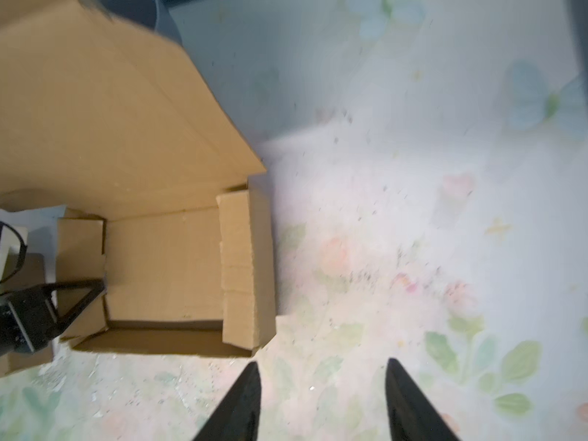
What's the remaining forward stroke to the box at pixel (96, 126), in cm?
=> Estimated 15.5 cm.
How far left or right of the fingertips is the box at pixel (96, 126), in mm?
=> Approximately 177 mm to the left.
